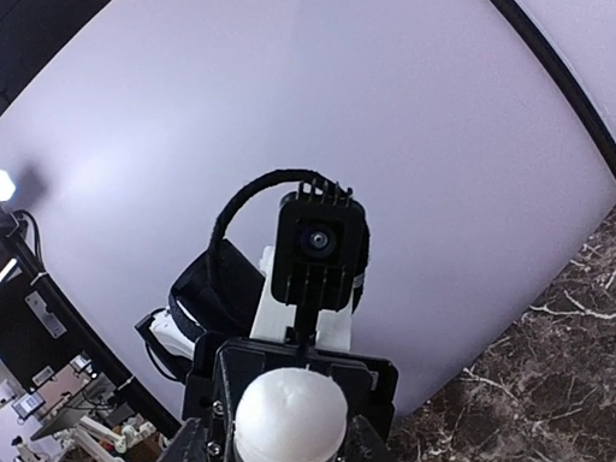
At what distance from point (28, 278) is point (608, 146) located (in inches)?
45.97

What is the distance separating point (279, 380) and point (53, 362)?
86.6 cm

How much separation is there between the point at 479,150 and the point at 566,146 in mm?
212

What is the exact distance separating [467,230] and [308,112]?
1.125 feet

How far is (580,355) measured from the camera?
0.472m

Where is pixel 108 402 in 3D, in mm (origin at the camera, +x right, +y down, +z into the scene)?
(-467, 413, 845)

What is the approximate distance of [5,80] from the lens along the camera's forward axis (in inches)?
91.94

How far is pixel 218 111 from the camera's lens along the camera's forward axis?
2.156 ft

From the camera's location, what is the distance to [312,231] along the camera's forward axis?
172mm

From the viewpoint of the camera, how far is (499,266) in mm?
700

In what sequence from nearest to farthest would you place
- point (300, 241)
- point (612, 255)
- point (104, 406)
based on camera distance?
1. point (300, 241)
2. point (612, 255)
3. point (104, 406)

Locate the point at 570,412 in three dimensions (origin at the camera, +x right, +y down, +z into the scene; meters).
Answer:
(0.331, 0.223, 0.410)

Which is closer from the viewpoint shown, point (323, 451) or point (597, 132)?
point (323, 451)

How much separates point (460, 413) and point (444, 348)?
0.473ft

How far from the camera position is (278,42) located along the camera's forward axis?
0.656 metres

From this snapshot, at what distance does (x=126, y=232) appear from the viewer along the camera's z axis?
0.662m

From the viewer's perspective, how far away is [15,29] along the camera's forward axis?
7.026ft

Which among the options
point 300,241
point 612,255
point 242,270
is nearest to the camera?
point 300,241

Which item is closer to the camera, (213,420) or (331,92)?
(213,420)

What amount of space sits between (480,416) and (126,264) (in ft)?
2.044

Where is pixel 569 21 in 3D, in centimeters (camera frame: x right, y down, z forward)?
(47.9, -37.1, 57.6)

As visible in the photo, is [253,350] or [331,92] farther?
[331,92]

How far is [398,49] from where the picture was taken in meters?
0.673
